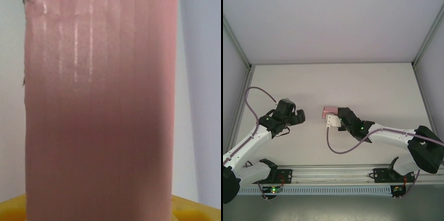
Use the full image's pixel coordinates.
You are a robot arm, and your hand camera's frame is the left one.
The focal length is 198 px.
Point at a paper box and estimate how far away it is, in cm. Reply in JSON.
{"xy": [99, 126], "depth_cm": 5.2}
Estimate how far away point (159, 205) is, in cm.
5.4
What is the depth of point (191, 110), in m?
0.496
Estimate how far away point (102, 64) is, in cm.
5.1
